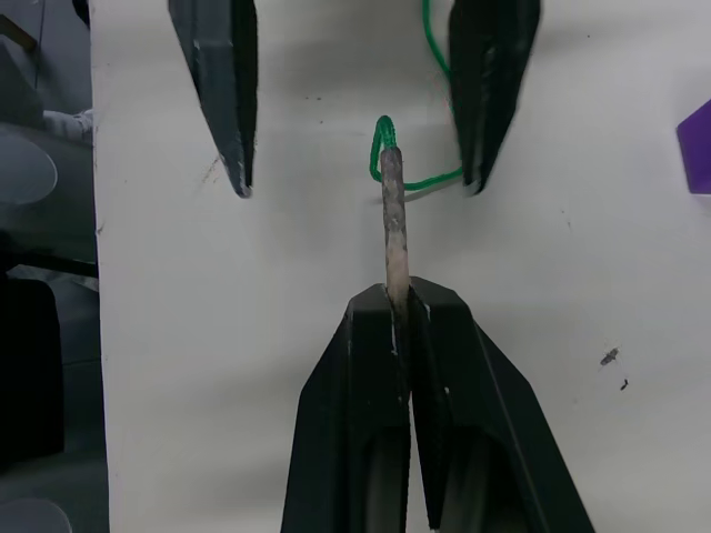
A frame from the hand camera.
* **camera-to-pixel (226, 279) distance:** 14.8 cm
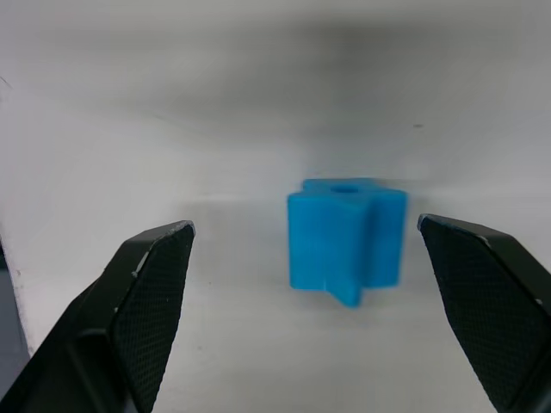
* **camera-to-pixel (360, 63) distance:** 9.8 cm
